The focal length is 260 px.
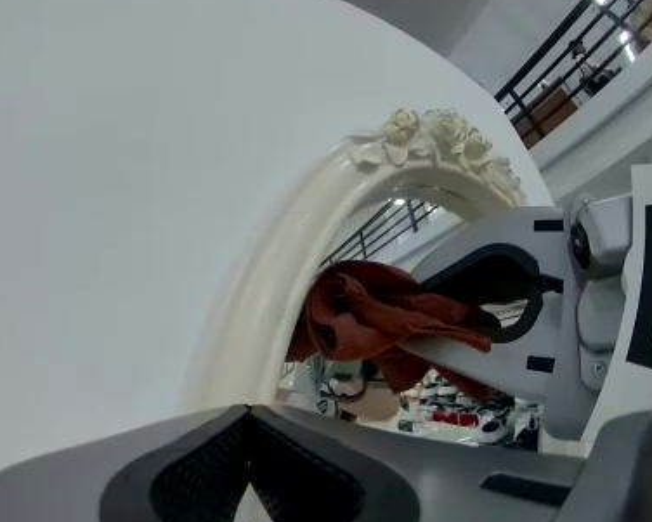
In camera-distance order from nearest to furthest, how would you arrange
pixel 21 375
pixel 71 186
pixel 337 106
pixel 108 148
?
pixel 21 375 → pixel 71 186 → pixel 108 148 → pixel 337 106

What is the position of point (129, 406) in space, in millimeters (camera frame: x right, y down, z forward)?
(-95, 75, 95)

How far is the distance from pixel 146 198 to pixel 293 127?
13.4 cm

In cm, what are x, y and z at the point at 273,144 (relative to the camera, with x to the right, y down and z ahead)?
(-3.7, -9.1, 19.3)

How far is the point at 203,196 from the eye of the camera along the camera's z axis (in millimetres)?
154

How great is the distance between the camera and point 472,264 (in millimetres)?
149

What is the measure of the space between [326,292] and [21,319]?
18.3 centimetres

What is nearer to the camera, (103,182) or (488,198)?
(103,182)

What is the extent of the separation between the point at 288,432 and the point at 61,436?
0.124 metres

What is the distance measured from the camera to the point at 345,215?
0.193 meters

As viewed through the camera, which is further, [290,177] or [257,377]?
[290,177]

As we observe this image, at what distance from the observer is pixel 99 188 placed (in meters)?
0.126

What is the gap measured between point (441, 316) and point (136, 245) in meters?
0.182

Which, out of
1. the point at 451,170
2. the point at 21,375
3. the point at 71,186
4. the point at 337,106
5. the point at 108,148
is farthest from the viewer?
the point at 451,170

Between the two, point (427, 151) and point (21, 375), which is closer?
point (21, 375)

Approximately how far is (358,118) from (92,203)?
0.784ft

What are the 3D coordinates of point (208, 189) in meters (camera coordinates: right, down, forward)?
(-0.074, -0.048, 0.157)

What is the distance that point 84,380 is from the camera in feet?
0.290

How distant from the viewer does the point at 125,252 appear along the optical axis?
0.396 feet

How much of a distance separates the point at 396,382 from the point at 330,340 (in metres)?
0.064

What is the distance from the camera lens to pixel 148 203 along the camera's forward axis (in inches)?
5.37

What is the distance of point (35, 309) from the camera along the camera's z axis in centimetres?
8.6

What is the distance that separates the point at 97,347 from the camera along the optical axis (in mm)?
98
